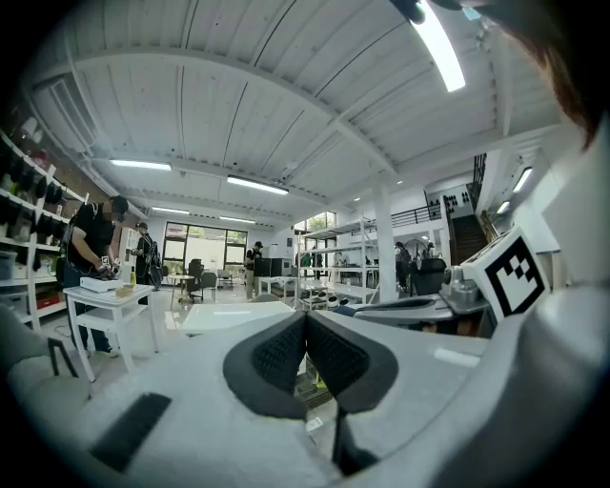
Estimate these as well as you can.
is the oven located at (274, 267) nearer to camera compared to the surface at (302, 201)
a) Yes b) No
a)
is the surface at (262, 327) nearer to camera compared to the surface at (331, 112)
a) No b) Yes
b)
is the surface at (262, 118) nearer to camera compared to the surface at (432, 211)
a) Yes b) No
a)
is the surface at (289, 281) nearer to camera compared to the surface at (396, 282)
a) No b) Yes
a)
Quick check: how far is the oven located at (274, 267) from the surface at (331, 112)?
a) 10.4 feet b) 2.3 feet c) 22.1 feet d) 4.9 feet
a)
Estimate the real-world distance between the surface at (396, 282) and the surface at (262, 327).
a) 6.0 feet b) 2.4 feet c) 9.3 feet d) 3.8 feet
c)
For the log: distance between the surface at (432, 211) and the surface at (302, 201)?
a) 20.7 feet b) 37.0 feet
a)
